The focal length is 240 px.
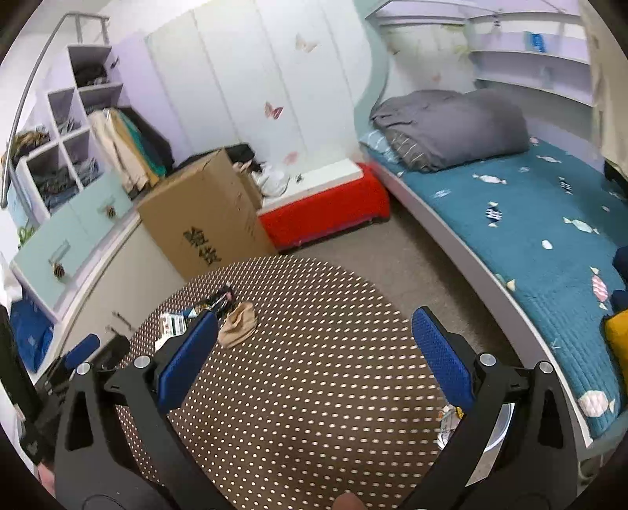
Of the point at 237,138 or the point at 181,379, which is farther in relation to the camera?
the point at 237,138

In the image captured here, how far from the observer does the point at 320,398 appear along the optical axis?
0.217m

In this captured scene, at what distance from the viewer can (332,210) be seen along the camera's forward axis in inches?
57.15

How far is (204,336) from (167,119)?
5.515ft

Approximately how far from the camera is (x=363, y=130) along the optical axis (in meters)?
1.496

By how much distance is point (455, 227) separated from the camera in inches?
29.12

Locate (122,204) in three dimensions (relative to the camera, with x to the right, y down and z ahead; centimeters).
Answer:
(-95.6, -18.4, 90.8)

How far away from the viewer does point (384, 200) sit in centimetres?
146.1

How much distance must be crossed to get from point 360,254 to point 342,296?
1.115 m

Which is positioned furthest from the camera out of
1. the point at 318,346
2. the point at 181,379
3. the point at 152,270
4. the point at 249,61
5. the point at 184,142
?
the point at 184,142

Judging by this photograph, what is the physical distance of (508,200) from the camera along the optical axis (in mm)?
721

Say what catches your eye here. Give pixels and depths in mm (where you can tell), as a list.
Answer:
- teal quilt [530,235]
- tan wrapper [238,324]: 312 mm
- trash bin [501,426]

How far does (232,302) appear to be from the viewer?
374 millimetres

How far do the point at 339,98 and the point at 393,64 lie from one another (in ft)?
1.551

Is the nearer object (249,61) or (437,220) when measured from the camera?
(437,220)

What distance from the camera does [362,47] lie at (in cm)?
118.1

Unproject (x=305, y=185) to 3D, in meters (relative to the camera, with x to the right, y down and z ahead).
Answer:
(-0.061, -0.352, 1.477)

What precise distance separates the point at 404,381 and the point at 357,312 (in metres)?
0.109
